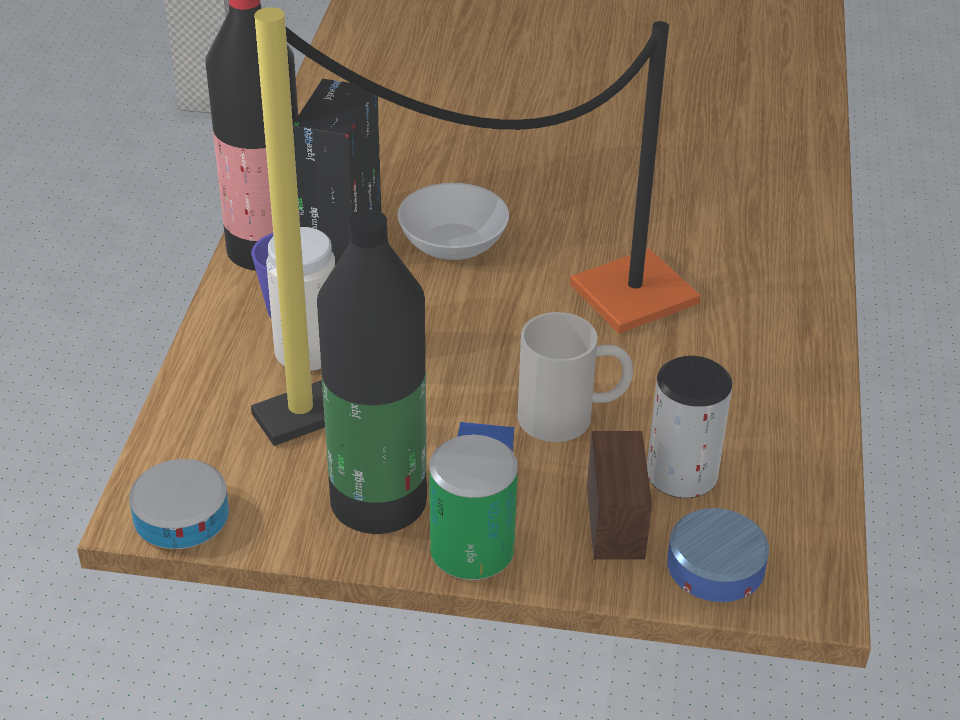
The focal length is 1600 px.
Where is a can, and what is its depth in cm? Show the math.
Position in the image: (179, 503)
Edges: (131, 510), (227, 497)
Apparent size = sqrt((227 - 131)^2 + (510 - 497)^2) = 97 px
Actual size ≈ 8.3 cm
Depth = focal length * actual size / apparent size = 1600 * 8.3 / 97 = 136.9 cm
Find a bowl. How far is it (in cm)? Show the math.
Position in the image: (453, 220)
Edges: (399, 221), (507, 221)
Apparent size = 507 - 399 = 108 px
Actual size ≈ 11.7 cm
Depth = focal length * actual size / apparent size = 1600 * 11.7 / 108 = 173.3 cm
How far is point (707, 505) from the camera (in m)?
1.456
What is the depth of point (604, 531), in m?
1.380
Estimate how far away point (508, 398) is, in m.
1.562
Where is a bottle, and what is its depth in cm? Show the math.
Position in the image: (374, 382)
Edges: (321, 372), (425, 370)
Apparent size = sqrt((425 - 321)^2 + (372 - 370)^2) = 104 px
Actual size ≈ 8.6 cm
Depth = focal length * actual size / apparent size = 1600 * 8.6 / 104 = 132.3 cm
